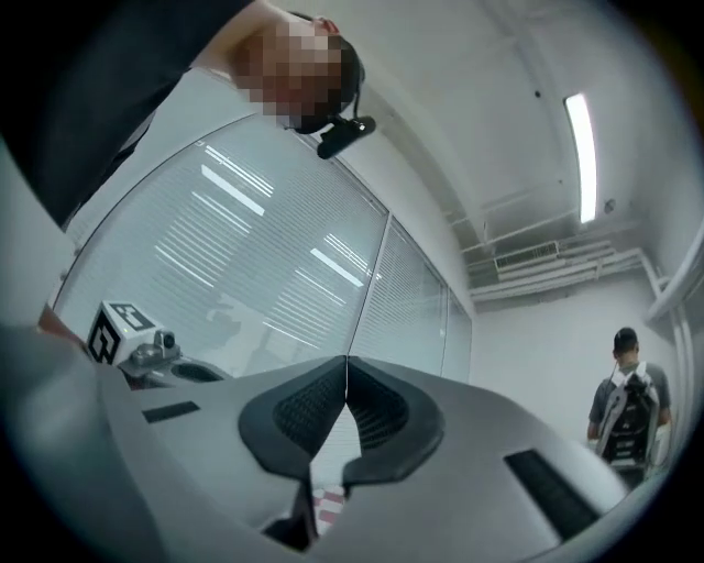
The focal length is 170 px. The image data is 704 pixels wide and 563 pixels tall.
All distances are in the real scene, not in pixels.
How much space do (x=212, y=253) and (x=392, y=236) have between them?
1.017 m

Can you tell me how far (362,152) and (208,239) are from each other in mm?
1212

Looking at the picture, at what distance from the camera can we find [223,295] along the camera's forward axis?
0.461 m

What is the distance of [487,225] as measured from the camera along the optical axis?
1880mm

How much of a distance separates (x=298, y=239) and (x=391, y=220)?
727 mm

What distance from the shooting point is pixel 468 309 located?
79.68 inches

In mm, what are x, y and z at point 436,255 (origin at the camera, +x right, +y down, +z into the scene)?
(854, -223, 1562)

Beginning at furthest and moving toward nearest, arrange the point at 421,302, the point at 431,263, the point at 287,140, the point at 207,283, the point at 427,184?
1. the point at 427,184
2. the point at 431,263
3. the point at 421,302
4. the point at 287,140
5. the point at 207,283

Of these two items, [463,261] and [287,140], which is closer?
[287,140]

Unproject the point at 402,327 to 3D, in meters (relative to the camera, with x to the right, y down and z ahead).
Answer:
(0.318, 0.307, 0.992)

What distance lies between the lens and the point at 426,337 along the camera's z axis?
1.167 meters

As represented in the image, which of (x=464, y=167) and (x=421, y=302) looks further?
(x=464, y=167)

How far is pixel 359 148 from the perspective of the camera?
109.9 centimetres

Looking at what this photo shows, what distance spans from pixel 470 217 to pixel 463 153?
2.835 ft

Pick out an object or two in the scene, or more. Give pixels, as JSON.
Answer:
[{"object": "person", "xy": [625, 342]}]

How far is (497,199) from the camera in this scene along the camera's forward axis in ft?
5.130

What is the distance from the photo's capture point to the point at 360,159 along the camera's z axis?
3.512 ft

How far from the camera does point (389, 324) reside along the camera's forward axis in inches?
36.15
